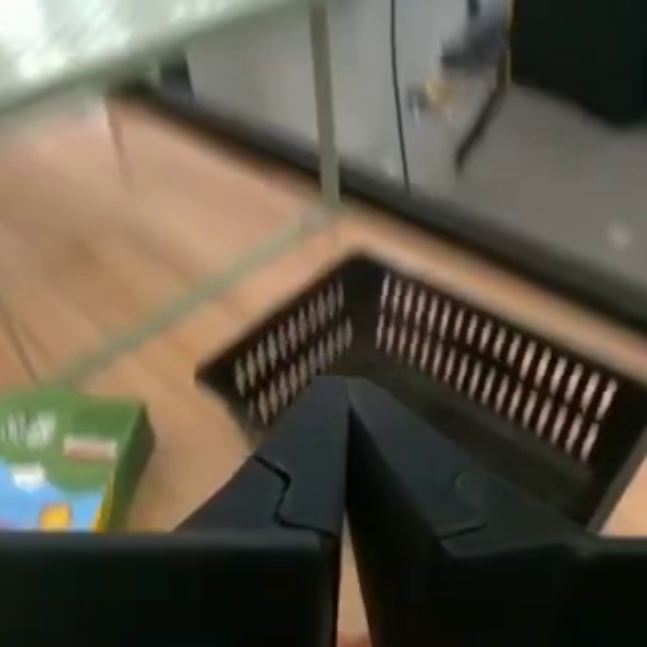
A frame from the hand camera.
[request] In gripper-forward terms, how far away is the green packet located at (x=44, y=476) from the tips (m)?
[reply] 0.127
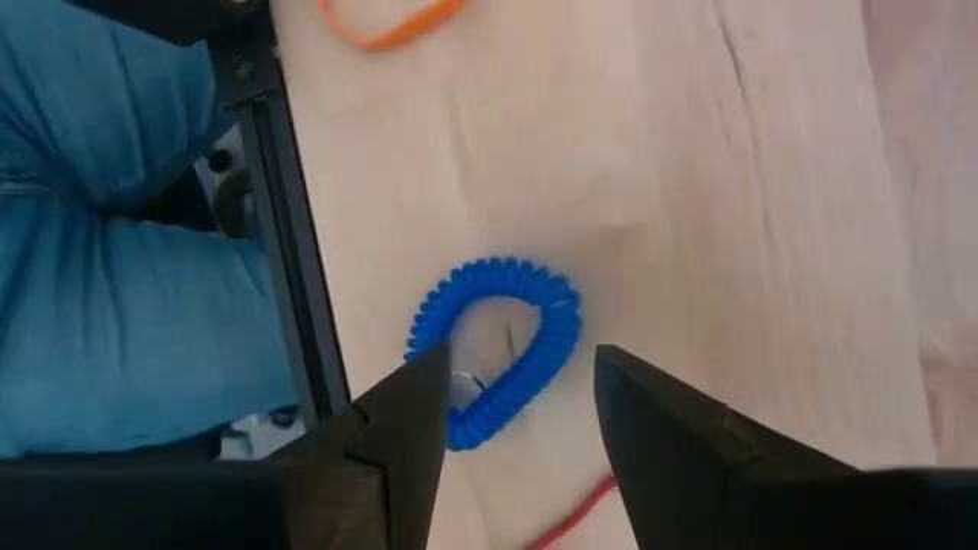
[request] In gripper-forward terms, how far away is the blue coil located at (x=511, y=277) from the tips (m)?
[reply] 0.027
